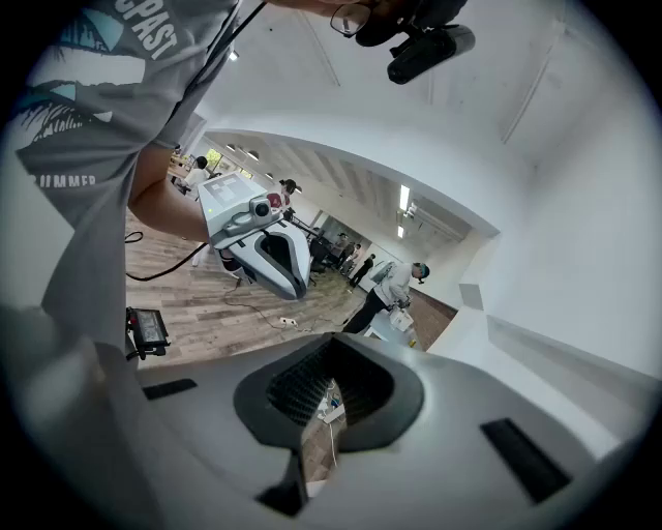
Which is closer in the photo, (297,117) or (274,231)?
(274,231)

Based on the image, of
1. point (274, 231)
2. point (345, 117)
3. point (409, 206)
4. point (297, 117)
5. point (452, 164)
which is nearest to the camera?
point (274, 231)

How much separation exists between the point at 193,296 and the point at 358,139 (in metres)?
2.377

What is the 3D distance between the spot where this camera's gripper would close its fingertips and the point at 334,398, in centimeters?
169.9

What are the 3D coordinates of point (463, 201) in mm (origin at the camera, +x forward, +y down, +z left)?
(1004, -495, -1075)

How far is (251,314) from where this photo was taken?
1.660m

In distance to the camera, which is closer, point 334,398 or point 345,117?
point 334,398

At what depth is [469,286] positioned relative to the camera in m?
1.028

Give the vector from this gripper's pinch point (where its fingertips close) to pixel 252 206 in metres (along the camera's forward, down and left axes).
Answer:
(0.085, -0.128, 0.100)

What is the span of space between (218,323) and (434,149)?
261.7cm

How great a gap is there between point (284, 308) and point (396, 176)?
2171 mm

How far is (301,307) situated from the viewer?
2507mm

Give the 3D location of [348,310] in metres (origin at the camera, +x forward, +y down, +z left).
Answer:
(3.701, 1.170, -0.391)

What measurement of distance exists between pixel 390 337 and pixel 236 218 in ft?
5.875

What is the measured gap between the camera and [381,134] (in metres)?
1.325

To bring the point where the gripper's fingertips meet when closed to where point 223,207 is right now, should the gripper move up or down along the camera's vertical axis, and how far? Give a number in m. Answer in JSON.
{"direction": "up", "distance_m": 0.126}

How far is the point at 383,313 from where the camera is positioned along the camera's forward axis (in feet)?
7.169

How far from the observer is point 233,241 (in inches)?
6.91

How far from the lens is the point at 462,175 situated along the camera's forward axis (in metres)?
1.010

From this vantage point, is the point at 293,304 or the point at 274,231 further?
the point at 293,304

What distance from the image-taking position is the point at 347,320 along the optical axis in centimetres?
314.4

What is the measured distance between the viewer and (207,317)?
3.950 feet

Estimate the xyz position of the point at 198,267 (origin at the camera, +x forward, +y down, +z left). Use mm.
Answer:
(1630, 71, 1701)

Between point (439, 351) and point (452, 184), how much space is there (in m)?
1.424

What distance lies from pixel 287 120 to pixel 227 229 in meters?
2.834

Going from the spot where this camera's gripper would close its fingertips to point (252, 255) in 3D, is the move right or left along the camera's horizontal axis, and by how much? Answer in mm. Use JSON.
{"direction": "left", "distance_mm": 86}

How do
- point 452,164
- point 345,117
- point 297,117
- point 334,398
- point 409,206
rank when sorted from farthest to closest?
point 409,206, point 297,117, point 345,117, point 334,398, point 452,164
